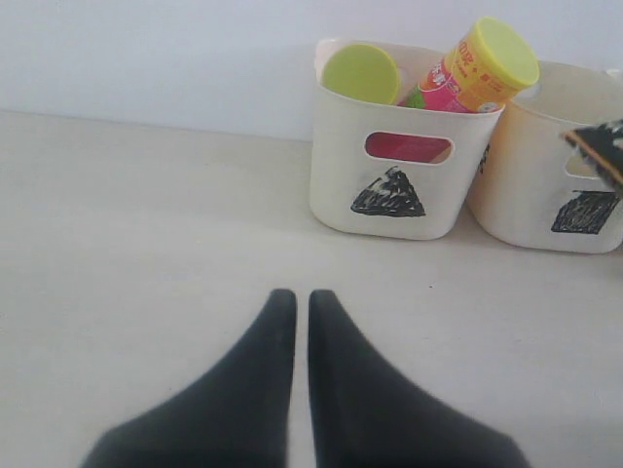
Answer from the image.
* **estimated depth of the surface at (129,357):** 33.5 centimeters.
* **the surface at (555,211) ↔ the surface at (299,38) distance:** 35.9 centimeters.
* **the surface at (204,155) depth from viewpoint:** 61.1 centimeters.
* **range to the surface at (379,333):** 38.1 centimeters.
* **lens-to-surface at (79,450) distance:** 27.7 centimeters.
